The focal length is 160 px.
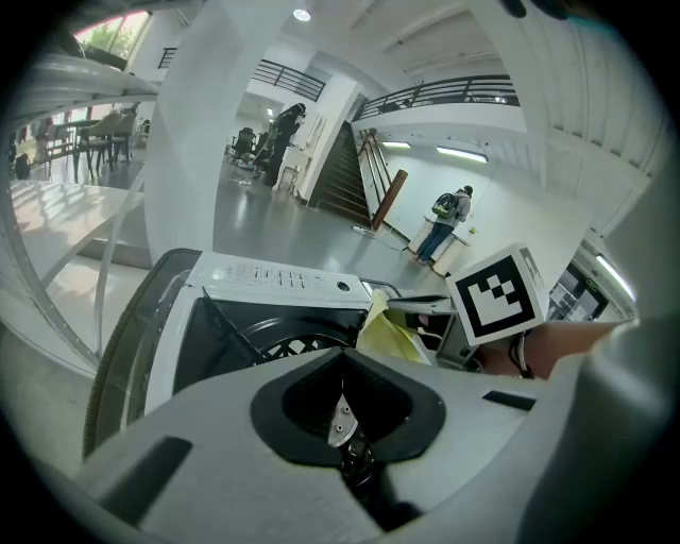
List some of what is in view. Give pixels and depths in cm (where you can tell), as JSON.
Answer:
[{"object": "stove", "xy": [281, 282], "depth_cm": 20.0}, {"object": "cloth", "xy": [389, 334]}]

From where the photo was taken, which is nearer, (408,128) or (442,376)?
(442,376)

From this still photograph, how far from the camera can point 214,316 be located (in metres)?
0.12

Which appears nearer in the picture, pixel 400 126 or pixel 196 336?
pixel 196 336

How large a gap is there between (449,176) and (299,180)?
10.394 ft

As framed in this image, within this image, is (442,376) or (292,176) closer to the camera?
(442,376)

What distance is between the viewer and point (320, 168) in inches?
84.92

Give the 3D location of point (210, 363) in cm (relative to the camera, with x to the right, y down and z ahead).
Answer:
(-9.9, 7.4, 9.2)

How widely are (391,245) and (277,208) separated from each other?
6.474 ft

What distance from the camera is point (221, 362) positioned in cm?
9.7

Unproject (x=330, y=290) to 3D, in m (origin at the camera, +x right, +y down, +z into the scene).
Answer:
(-0.013, 0.034, 0.234)

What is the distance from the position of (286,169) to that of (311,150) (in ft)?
1.84

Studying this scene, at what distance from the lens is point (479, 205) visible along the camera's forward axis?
7.875 ft

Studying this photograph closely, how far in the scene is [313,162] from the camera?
2.22m

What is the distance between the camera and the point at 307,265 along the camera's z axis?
4.447 feet

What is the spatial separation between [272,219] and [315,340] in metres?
1.81

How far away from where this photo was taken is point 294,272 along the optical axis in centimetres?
22.8

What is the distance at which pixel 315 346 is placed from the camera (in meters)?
0.15
